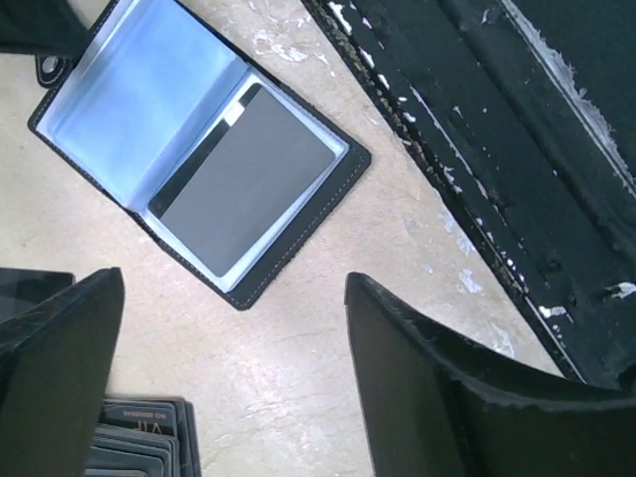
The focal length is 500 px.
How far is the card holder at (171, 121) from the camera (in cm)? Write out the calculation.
True span ≈ 10.2 cm
Opposite edges: (131, 217), (254, 62)
Span in pixels = √((254 − 131)² + (217 − 62)²) = 198 px
Depth = focal length × true span ÷ span in pixels = 500 × 10.2 ÷ 198 = 25.8 cm
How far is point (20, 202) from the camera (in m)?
0.28
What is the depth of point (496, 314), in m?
0.23
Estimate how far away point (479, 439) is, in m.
0.06
